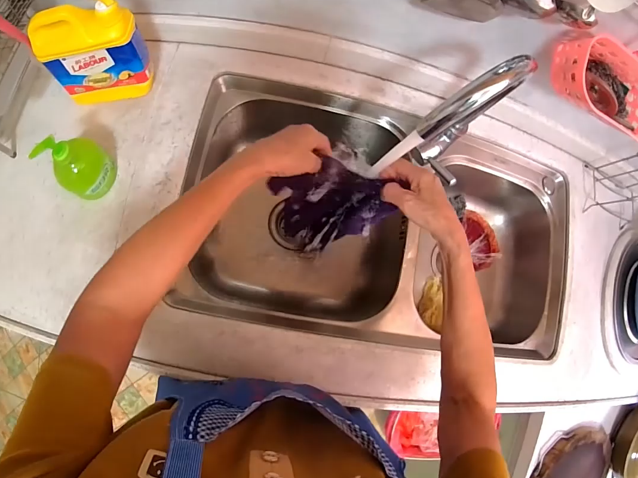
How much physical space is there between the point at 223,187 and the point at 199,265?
379mm

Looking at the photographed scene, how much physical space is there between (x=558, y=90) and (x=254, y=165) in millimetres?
430

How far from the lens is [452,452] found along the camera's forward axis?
30.7 centimetres

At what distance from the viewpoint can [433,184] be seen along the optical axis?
416 millimetres

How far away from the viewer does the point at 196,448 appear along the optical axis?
0.202m

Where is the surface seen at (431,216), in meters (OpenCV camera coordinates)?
(0.127, -0.027, 0.404)

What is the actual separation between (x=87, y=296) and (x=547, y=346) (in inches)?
30.76

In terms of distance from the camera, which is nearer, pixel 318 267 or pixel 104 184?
pixel 104 184

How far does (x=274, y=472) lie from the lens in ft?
0.673

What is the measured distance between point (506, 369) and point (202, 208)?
22.91 inches

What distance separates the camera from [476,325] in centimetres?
37.4

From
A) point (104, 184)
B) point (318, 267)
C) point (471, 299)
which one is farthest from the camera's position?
point (318, 267)

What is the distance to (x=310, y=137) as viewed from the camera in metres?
0.405

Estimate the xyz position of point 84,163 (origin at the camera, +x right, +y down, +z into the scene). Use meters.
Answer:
(-0.330, -0.113, 0.436)

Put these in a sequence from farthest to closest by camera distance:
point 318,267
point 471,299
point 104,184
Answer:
point 318,267 → point 104,184 → point 471,299

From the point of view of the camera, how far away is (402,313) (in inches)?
24.43

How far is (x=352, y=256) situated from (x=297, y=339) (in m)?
0.303

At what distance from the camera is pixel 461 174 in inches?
32.21

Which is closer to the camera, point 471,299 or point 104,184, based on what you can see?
point 471,299

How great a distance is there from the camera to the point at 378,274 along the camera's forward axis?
71.8cm

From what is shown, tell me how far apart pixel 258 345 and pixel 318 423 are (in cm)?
25.2

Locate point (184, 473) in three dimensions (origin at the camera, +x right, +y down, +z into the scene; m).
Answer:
(-0.082, 0.141, 0.179)
